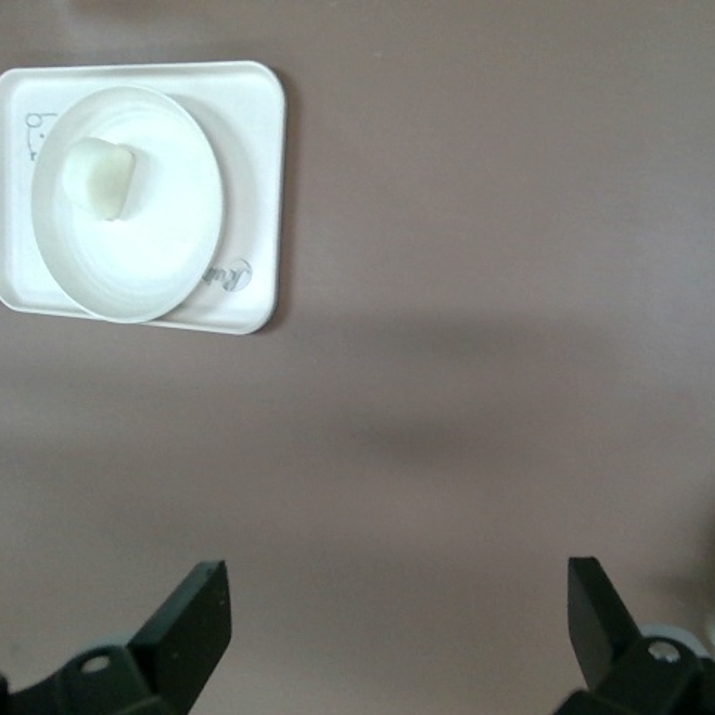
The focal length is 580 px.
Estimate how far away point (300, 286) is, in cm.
47.4
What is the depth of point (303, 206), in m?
0.466
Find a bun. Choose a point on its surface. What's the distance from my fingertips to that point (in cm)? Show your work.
Where the fingertips would meet: pixel (399, 569), depth ≈ 16.4 cm
Bun: pixel (100, 173), depth ≈ 46.8 cm
Ahead = object depth − fingertip depth = 46.8 − 16.4 = 30.4 cm
Right of the fingertips ≈ -26.5 cm
Down from the fingertips ≈ -21.3 cm
Distance = √(ahead² + right² + down²) = √(30.4² + (-26.5)² + (-21.3)²) = 45.6 cm
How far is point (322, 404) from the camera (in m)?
0.478
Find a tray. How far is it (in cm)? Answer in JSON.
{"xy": [264, 180], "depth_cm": 47.0}
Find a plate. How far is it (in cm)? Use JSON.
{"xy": [167, 252], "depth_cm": 49.9}
